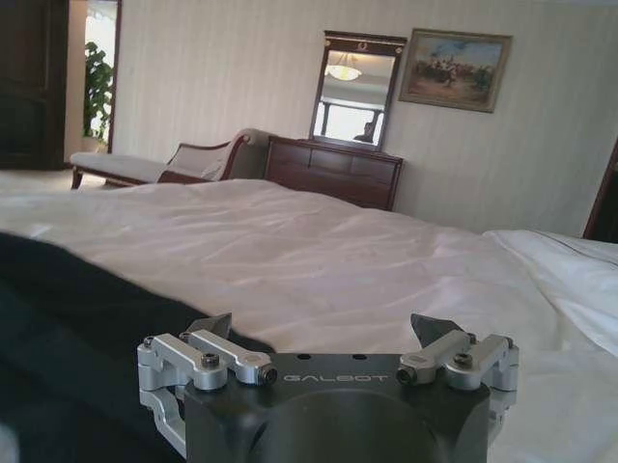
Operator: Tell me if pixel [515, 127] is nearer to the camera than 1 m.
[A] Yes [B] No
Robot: [B] No
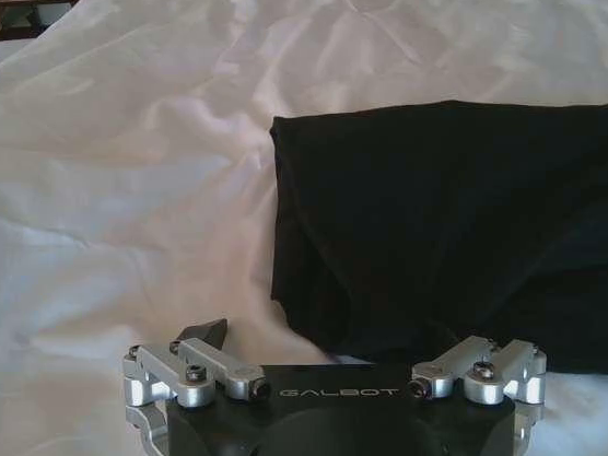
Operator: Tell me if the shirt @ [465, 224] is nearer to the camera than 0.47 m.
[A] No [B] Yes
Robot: [B] Yes
